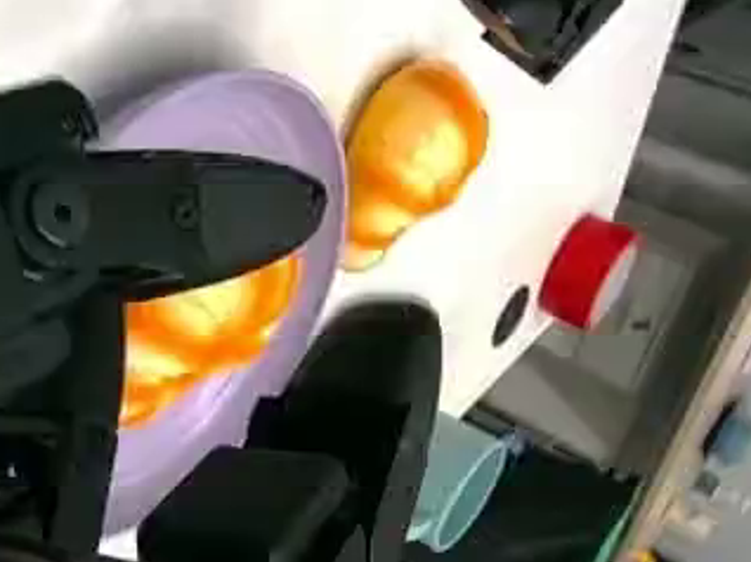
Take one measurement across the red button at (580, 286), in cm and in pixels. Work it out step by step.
Real size ≈ 9.3 cm
Edges: (562, 324), (613, 222)
Size in pixels = √((613 - 562)² + (324 - 222)²) = 114 px
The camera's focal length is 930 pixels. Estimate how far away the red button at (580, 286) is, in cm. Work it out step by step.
Depth = focal length × real size / size in pixels = 930 × 9.3 / 114 = 75.9 cm
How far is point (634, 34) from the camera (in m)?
0.662
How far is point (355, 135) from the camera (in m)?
0.421
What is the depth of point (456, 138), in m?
0.420
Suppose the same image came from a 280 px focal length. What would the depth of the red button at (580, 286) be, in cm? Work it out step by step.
Depth = focal length × real size / size in pixels = 280 × 9.3 / 114 = 22.8 cm
